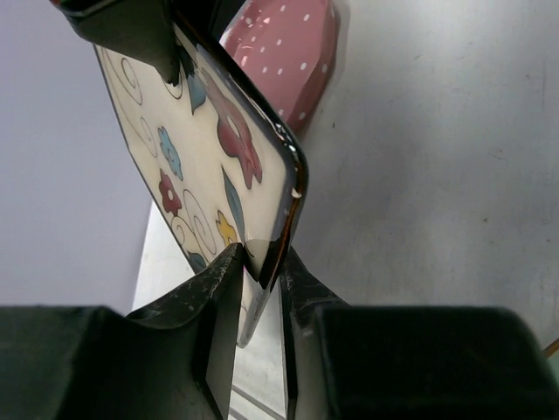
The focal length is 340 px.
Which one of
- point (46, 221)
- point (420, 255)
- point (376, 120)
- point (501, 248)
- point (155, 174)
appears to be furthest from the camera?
point (46, 221)

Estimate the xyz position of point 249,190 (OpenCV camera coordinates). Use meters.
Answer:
(-0.008, -0.008, 0.112)

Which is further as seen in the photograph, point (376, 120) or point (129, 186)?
point (129, 186)

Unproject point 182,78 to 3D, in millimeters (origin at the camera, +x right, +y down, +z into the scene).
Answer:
(-33, -50, 126)

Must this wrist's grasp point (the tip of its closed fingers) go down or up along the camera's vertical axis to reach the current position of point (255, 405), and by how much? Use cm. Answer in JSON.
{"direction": "down", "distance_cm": 13.9}

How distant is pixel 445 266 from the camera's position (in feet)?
0.59

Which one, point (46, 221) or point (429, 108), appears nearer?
point (429, 108)

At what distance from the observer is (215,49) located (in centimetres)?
8.8

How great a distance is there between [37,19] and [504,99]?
59.4 centimetres

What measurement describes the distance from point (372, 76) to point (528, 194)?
0.13 metres

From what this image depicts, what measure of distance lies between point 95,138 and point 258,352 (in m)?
0.43

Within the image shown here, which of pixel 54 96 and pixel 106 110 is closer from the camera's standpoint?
pixel 54 96

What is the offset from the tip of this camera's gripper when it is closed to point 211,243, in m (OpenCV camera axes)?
(-0.031, 0.001, 0.057)

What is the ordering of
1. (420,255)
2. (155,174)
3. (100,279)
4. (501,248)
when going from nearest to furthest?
(501,248) < (420,255) < (155,174) < (100,279)

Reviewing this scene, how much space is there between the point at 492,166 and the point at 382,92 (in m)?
0.09

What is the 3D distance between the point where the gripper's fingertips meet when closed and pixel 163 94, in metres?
0.09

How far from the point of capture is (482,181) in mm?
173

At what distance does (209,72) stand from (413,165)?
5.91 inches

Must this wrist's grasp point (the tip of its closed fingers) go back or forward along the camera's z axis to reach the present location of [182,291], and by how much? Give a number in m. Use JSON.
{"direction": "back", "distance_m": 0.060}

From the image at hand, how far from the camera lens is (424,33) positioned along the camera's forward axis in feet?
0.71

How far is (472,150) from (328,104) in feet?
0.41

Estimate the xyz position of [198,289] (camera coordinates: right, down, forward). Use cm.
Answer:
(-2.0, 2.0, 9.2)

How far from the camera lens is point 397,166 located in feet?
0.70

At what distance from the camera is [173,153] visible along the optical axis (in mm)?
200

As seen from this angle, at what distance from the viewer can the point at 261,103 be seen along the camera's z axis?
0.259 ft

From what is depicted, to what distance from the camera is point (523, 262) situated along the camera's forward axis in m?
0.15

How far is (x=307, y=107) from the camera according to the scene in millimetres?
282
